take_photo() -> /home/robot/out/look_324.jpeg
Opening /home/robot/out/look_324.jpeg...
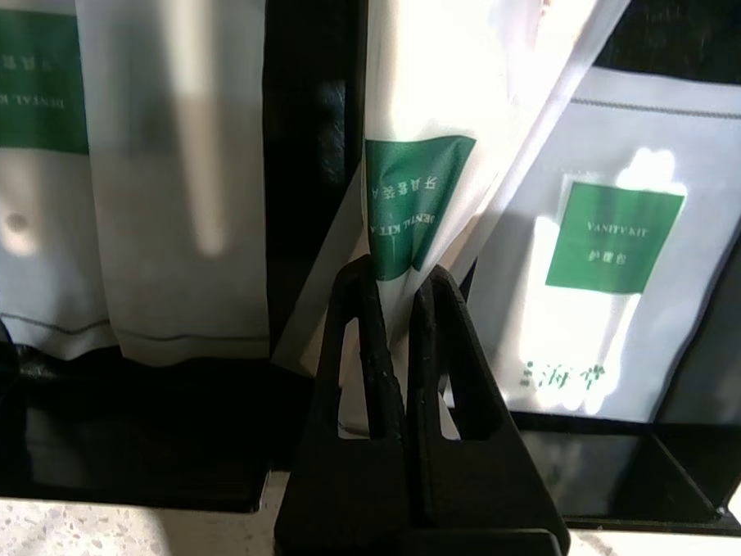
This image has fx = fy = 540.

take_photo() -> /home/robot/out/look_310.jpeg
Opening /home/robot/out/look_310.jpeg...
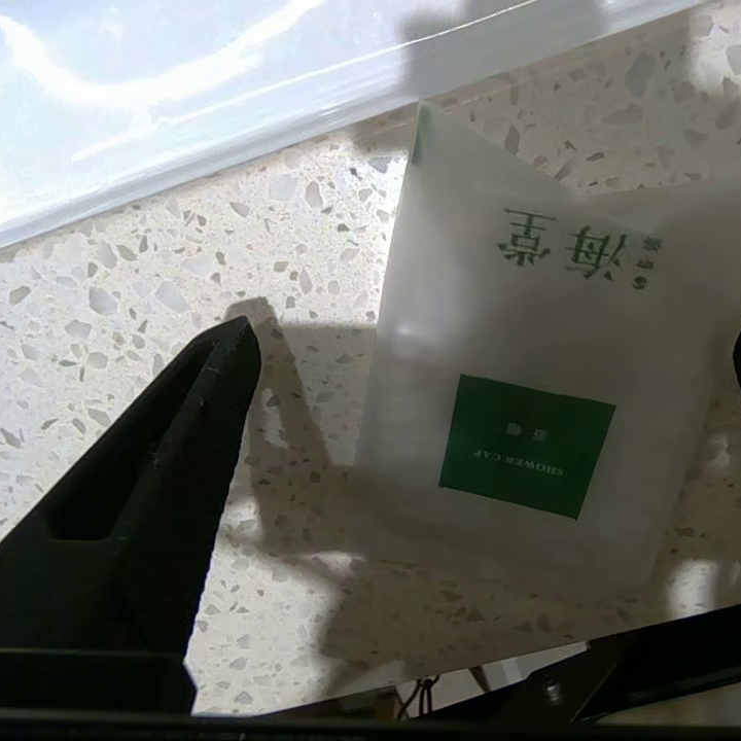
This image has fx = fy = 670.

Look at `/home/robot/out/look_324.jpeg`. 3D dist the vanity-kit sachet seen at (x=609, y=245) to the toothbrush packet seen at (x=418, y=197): 5.6 centimeters
